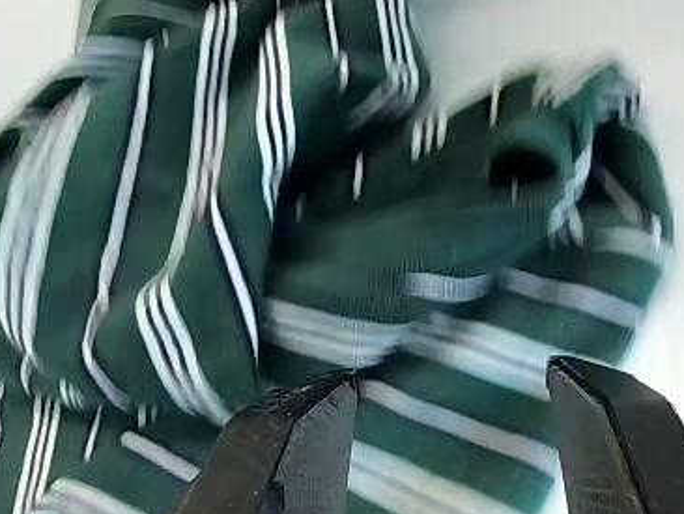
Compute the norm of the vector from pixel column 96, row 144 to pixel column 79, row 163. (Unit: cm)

0.8

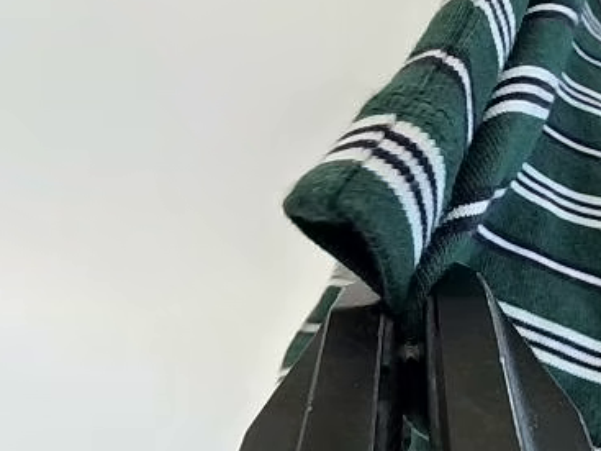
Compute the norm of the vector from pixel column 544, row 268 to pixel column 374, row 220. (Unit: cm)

8.1

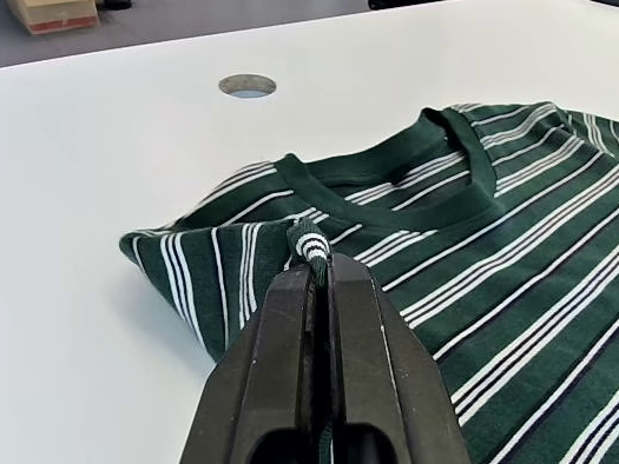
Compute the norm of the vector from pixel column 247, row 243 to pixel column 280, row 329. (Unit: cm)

7.3

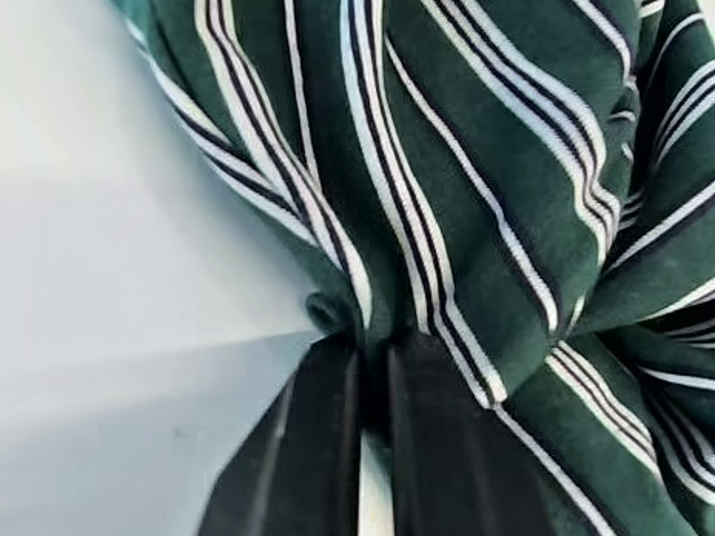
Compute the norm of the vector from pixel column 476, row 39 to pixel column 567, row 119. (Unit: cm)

3.0

